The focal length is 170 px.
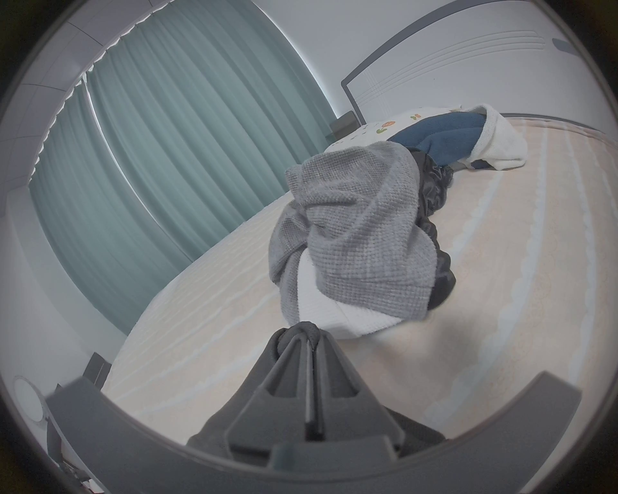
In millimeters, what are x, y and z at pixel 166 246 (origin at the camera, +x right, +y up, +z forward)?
(-1233, -1, 1181)

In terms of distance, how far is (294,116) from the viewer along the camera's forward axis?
113.8 centimetres

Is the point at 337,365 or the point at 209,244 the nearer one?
the point at 337,365

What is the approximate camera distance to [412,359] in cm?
9.6

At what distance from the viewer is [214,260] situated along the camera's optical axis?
651 mm

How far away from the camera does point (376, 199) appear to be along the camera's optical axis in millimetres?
112

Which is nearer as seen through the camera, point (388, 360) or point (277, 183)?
point (388, 360)

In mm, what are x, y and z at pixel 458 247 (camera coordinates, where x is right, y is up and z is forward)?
(158, -1, 140)

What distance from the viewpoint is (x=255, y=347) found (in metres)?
0.182

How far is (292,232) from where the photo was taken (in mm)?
210

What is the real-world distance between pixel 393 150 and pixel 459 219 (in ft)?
0.394

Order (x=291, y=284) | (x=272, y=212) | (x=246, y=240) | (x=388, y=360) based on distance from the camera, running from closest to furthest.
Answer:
(x=388, y=360), (x=291, y=284), (x=246, y=240), (x=272, y=212)

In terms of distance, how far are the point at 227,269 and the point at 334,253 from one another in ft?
1.451

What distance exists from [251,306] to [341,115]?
144.2 centimetres

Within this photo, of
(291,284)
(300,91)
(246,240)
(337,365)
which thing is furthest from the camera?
(300,91)

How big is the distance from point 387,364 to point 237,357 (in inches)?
7.03

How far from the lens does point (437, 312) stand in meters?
0.110

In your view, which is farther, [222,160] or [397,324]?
[222,160]

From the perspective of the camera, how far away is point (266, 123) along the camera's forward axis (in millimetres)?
1088

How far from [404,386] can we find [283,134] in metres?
1.488

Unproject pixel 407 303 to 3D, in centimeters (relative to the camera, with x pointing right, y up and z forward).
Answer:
(6.3, -3.6, 9.3)

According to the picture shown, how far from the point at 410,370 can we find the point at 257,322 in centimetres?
19.1

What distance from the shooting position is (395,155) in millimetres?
144
